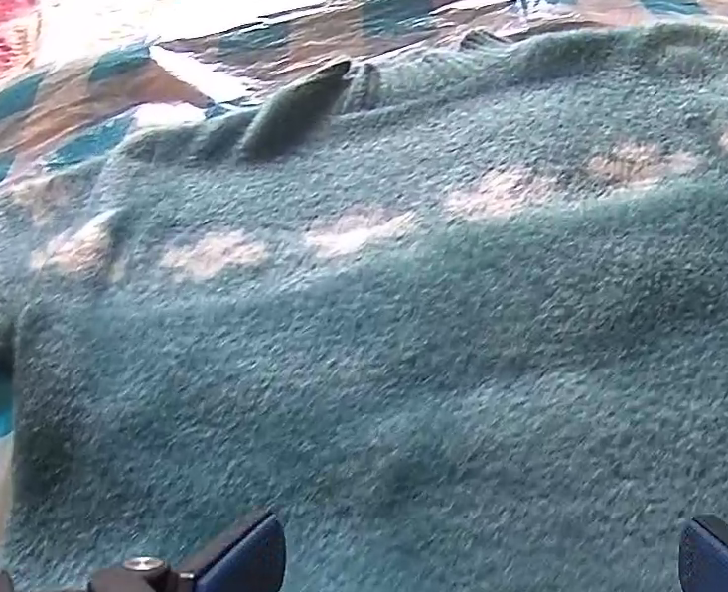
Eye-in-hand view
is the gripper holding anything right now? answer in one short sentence no, the jaws are open and nothing is gripped between them.
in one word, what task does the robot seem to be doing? folding
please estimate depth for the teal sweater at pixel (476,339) 29.3cm
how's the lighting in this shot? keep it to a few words bright, washed out at the top
